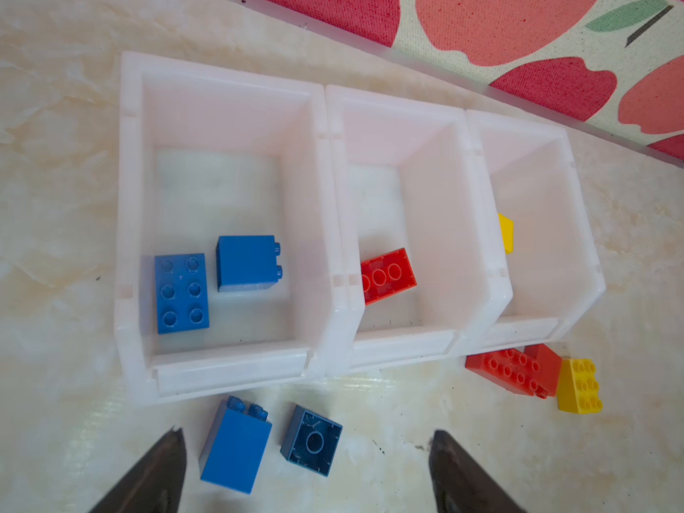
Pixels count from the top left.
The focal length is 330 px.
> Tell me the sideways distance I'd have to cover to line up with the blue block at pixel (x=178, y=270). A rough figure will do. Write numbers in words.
left: nine centimetres
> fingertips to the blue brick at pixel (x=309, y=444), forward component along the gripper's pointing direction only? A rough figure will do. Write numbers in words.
nine centimetres
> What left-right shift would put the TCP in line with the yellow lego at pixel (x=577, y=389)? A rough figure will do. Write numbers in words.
right: twenty-six centimetres
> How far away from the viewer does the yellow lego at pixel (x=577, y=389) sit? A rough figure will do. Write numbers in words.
thirty-two centimetres
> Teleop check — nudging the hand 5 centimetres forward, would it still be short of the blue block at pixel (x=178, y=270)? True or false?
true
